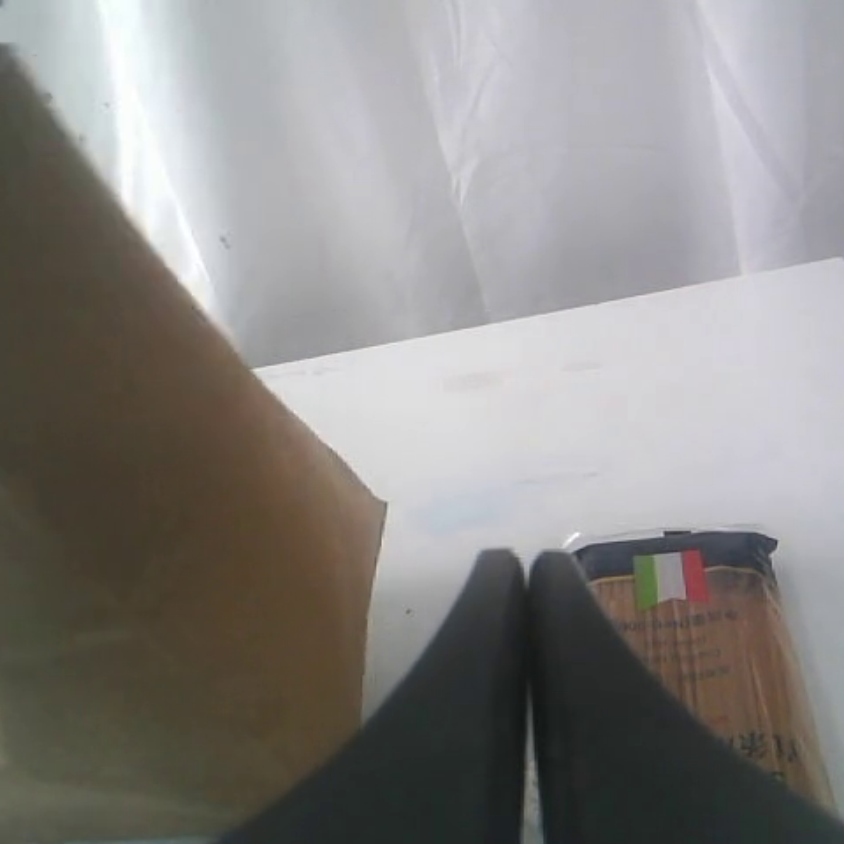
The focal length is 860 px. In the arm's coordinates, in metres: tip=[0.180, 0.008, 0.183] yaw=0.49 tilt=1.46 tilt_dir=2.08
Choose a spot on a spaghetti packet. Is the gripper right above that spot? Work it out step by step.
Spaghetti packet: at (709, 649)
Going straight down, the gripper lands: below the image
Gap right in the image: about 0.043 m
Gap up in the image: about 0.146 m
Image right, in the arm's axes = (cos(yaw), sin(yaw)) = (cos(0.49), sin(0.49)) = (0.882, 0.471)
Image up, in the arm's axes = (-sin(yaw), cos(yaw)) = (-0.471, 0.882)
Move = gap right * image right + gap up * image up = 0.043 * (0.882, 0.471) + 0.146 * (-0.471, 0.882) = (-0.031, 0.149) m
New position = tip + move = (0.180, 0.008) + (-0.031, 0.149) = (0.149, 0.157) m
Length of the move = sqrt((-0.031)^2 + 0.149^2) = 0.152 m
Lined up (within 0.02 m)? 0.152 >= 0.02, so no
